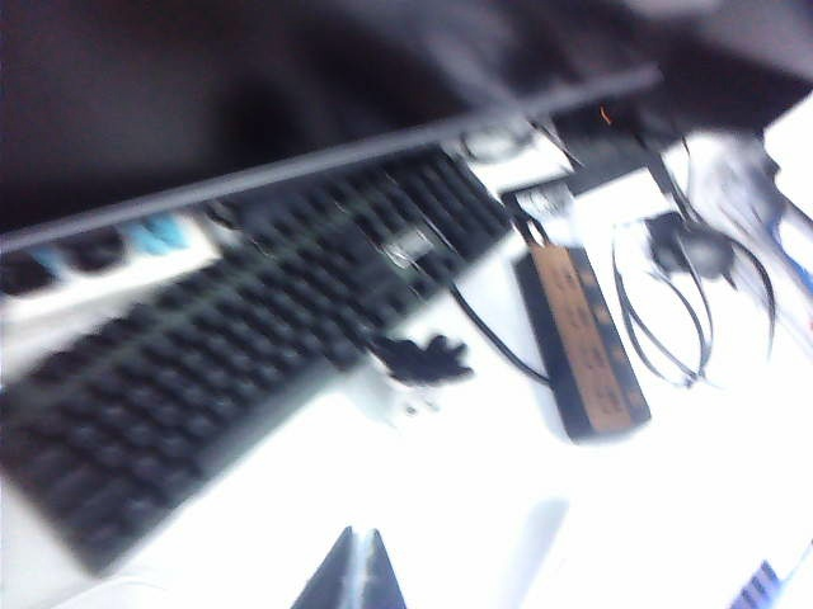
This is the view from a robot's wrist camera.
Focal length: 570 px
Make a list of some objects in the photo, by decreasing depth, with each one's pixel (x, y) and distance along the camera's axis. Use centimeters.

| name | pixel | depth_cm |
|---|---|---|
| black keyboard | [118, 428] | 35.3 |
| black computer monitor | [113, 111] | 24.6 |

